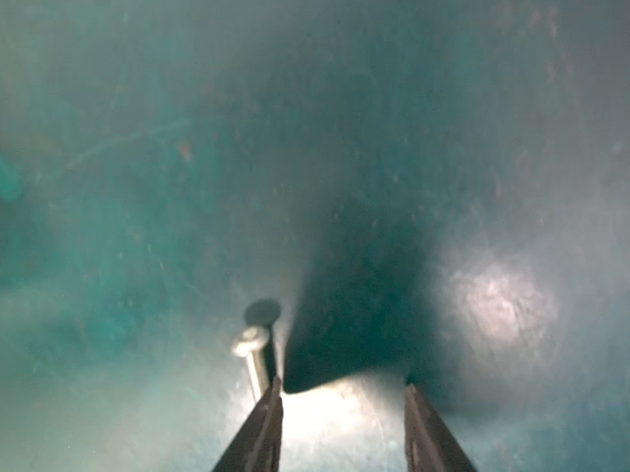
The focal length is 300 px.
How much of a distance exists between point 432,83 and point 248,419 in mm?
94

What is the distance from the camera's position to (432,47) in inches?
2.93

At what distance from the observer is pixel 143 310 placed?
11.0 centimetres

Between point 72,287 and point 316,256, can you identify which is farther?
point 72,287

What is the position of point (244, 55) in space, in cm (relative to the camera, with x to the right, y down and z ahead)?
(-1.9, -4.7, 8.5)

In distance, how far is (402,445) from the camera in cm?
10.1

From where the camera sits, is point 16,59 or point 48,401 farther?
point 48,401

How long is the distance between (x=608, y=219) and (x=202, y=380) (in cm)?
13.5

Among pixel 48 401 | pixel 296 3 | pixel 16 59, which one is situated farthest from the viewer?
pixel 48 401

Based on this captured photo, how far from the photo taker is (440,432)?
0.070 meters

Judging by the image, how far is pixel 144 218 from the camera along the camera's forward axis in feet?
0.334

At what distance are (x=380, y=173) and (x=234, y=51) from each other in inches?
2.04

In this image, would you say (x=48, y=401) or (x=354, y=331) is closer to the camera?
(x=354, y=331)

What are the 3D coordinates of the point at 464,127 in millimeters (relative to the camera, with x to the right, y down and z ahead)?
(40, -27, 76)

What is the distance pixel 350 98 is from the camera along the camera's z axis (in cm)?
8.1

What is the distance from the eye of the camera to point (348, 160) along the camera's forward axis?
3.33 inches

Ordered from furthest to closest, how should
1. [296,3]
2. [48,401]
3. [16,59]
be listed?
[48,401] → [16,59] → [296,3]

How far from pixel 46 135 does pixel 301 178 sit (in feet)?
0.277

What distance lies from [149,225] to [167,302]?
26 millimetres

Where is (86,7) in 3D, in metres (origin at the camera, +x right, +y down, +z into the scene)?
(-0.065, -0.062, 0.091)

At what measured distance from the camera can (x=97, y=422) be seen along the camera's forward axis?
126 mm

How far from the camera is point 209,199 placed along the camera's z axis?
3.77 inches

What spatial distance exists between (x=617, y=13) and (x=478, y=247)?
2.41 inches
